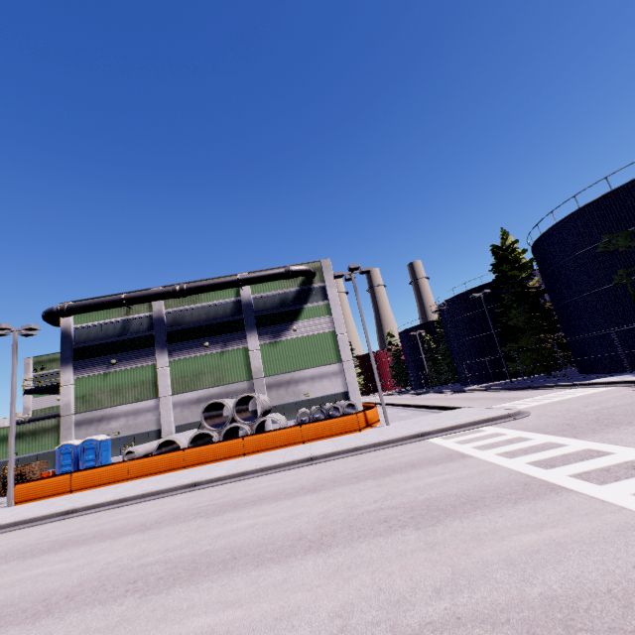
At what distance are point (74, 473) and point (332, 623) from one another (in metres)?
19.5

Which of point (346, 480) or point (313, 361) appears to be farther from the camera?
point (313, 361)

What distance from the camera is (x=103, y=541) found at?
892 cm

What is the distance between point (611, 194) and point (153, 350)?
37291 mm

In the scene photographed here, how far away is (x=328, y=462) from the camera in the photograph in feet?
43.2

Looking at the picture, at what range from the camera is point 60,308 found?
1062 inches

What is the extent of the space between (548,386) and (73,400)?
37.6 meters

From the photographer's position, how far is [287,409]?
90.3 ft

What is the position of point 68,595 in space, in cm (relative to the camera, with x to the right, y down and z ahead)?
(-476, 533, 608)

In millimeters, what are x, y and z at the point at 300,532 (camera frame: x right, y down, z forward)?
(-374, 4633, 6848)

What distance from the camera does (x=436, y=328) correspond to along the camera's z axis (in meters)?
57.3

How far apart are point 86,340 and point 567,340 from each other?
43.2m

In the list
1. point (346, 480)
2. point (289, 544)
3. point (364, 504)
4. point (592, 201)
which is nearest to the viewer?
point (289, 544)

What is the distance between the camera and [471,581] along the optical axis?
418 cm

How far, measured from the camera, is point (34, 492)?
55.7 feet

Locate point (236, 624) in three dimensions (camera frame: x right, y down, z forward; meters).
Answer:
(-1.09, 4.14, 4.28)

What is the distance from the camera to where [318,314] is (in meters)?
29.6

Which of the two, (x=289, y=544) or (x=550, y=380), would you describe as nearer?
(x=289, y=544)

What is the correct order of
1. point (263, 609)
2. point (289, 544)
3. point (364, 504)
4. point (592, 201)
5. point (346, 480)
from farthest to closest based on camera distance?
point (592, 201) > point (346, 480) > point (364, 504) > point (289, 544) > point (263, 609)

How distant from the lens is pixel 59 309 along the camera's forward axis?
88.4ft

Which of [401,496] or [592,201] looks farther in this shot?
[592,201]

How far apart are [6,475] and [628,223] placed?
47.7 meters

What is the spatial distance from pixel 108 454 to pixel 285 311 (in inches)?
724
